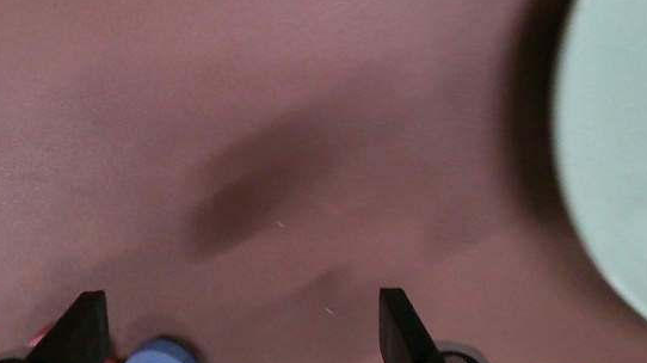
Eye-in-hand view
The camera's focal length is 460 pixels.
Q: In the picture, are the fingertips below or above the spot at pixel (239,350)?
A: The fingertips appear above the spot at pixel (239,350) in the picture.
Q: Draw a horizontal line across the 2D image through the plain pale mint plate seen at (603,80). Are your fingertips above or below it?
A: In the 2D image, the fingertips are below the plain pale mint plate seen at (603,80).
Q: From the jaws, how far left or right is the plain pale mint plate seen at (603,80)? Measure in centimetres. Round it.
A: Just about 13 centimetres right.
